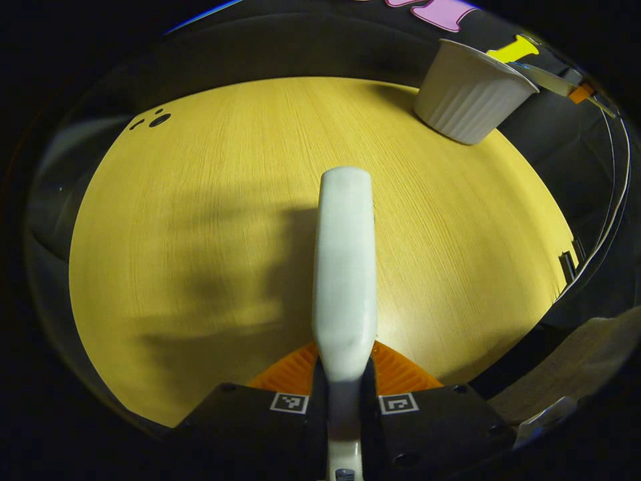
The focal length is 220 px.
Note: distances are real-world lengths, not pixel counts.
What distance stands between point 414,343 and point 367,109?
32.9cm

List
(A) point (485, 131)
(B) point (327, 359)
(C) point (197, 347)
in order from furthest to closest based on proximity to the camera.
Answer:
(A) point (485, 131) > (C) point (197, 347) > (B) point (327, 359)

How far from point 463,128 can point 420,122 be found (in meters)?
0.067

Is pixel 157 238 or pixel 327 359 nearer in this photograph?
pixel 327 359

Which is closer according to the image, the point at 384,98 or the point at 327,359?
the point at 327,359

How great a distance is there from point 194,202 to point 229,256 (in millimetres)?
71

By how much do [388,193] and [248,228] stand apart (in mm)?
133

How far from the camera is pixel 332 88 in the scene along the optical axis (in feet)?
0.873

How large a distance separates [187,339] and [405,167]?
0.280 metres

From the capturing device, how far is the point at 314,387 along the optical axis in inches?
3.09

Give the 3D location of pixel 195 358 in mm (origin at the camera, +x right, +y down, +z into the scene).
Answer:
(-102, 103, 123)

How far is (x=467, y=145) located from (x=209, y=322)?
1.368 feet

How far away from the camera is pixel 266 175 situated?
18.6 centimetres

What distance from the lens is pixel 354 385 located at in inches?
3.31

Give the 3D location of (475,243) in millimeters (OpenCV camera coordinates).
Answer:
(163, 3, 182)

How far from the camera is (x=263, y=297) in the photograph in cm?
14.7

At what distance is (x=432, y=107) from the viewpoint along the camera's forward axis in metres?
0.222

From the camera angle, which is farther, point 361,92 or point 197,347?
point 361,92

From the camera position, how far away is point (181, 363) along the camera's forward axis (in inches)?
4.67

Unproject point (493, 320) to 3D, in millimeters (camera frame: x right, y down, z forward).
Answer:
(175, 94, 151)

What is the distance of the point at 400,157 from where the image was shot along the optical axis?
21.4 centimetres

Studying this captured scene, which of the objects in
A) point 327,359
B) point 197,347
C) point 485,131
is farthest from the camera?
point 485,131

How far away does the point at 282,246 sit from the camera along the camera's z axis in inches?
6.40
